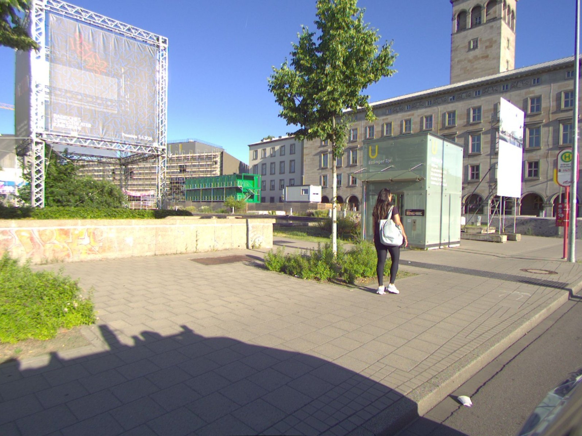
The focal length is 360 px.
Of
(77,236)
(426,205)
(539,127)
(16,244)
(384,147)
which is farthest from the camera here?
(539,127)

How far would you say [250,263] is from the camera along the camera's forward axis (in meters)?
8.61

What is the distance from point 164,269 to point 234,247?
3.83 m

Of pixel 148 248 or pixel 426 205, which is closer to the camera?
pixel 148 248

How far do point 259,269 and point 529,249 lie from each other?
12257 millimetres

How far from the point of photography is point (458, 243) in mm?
15624

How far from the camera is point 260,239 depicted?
11.8 metres

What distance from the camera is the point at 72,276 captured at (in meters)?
6.33

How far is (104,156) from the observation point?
18902 mm

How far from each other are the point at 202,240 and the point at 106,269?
11.6 ft

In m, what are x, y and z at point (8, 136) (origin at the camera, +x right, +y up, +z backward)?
(-10.39, 2.87, -12.63)

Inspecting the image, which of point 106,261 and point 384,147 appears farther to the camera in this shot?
point 384,147

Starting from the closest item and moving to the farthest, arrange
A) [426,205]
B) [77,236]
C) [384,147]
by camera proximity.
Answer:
[77,236], [426,205], [384,147]

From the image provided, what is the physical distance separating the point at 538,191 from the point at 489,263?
169 feet

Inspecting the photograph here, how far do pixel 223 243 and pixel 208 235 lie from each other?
576 mm

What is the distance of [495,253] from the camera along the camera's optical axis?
12.8 m

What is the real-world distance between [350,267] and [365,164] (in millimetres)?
8644

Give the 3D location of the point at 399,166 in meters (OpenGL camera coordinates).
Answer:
(4.19, 1.94, -14.31)

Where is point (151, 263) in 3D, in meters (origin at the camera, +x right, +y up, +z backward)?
(-3.14, -0.98, -7.94)

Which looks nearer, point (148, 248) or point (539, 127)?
point (148, 248)

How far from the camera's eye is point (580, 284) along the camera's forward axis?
25.8 ft

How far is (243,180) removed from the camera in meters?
74.0

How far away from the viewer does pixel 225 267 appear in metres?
7.81
